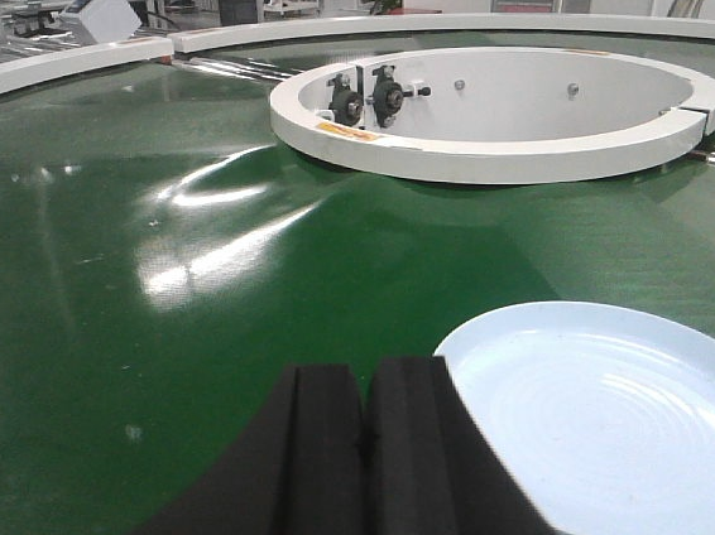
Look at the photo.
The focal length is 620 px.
Distance of the spot at pixel [649, 169] from the lens?
Answer: It's 25.7 inches away.
Give me the direct distance from the spot at pixel [682, 121] to the spot at pixel [269, 66].
Answer: Somewhere around 31.0 inches.
Ranking the spot at pixel [682, 121] and the spot at pixel [624, 293] by distance from the camera, which comes out farther?
Answer: My answer is the spot at pixel [682, 121].
Is the spot at pixel [134, 305] nearer to the camera than the spot at pixel [464, 70], or the other way round?
Answer: That would be the spot at pixel [134, 305].
How far does the spot at pixel [464, 70] sit from the spot at pixel [231, 471]?
Answer: Roughly 43.8 inches.
which one closer to camera, the spot at pixel [231, 471] or the spot at pixel [269, 66]?
Answer: Looks like the spot at pixel [231, 471].
Between the spot at pixel [649, 169] and the spot at pixel [134, 305], what's the distance?
Answer: The distance is about 20.7 inches.
